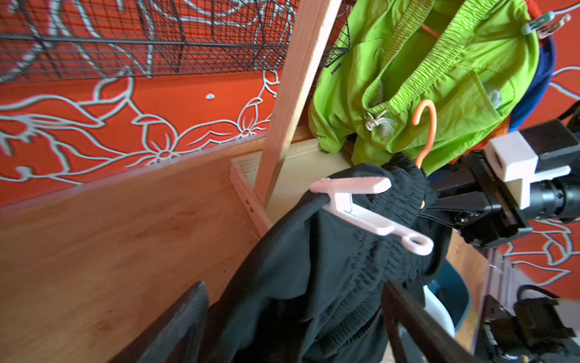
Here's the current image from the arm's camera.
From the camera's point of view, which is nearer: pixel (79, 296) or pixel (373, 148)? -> pixel (79, 296)
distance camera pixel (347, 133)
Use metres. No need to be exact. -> 0.64 m
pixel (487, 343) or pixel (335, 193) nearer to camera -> pixel (335, 193)
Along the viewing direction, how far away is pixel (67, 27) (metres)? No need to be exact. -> 0.27 m
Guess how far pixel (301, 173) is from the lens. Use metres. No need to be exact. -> 0.60 m
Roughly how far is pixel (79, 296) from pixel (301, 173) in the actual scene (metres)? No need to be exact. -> 0.48 m
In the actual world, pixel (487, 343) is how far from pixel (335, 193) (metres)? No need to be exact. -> 0.61 m
